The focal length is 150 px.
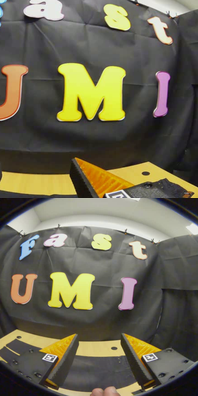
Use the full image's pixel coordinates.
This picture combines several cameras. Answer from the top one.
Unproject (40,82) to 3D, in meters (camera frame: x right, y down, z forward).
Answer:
(-0.260, -0.086, 0.603)

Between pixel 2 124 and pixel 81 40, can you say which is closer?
pixel 2 124

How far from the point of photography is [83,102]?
675 millimetres

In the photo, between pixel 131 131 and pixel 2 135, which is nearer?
pixel 2 135

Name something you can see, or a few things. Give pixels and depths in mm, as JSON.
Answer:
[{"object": "wooden table", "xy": [31, 183], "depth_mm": 478}]

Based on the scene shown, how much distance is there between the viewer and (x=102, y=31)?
2.334 feet

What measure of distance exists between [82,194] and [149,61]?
0.872 metres

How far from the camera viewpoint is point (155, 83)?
2.734ft

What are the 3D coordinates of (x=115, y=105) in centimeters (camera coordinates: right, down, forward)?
(8.8, 3.9, 73.8)

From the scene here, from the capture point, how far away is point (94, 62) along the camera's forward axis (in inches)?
27.19

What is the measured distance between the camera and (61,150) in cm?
64.5

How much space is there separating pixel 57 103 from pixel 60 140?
8.04 inches

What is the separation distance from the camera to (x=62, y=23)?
629 mm

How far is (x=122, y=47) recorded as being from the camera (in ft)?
2.463

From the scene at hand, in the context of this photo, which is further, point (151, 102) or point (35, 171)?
point (151, 102)

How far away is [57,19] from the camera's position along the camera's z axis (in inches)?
24.48

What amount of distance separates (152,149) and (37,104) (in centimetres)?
79.0

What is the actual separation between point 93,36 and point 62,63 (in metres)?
0.241
